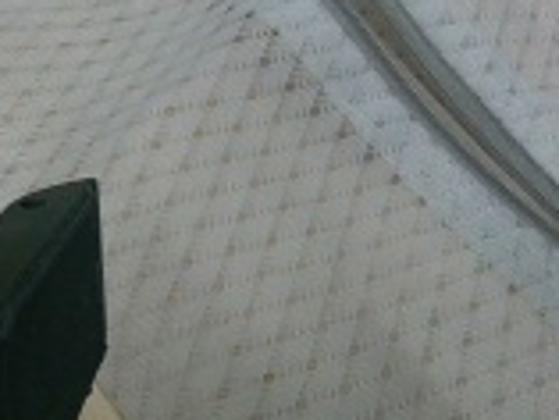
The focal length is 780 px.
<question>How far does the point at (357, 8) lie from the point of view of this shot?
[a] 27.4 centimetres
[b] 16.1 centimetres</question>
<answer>[b]</answer>
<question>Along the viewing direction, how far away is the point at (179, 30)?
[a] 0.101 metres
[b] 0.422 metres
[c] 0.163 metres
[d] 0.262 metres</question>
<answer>[c]</answer>
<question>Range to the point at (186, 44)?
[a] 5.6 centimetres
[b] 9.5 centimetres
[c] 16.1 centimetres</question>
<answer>[c]</answer>
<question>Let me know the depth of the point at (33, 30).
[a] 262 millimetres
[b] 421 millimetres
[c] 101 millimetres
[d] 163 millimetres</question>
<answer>[d]</answer>
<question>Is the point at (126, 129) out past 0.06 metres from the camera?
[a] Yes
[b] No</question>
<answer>[a]</answer>
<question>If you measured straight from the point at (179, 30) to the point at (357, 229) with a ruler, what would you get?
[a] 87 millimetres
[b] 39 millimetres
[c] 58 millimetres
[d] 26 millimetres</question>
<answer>[c]</answer>
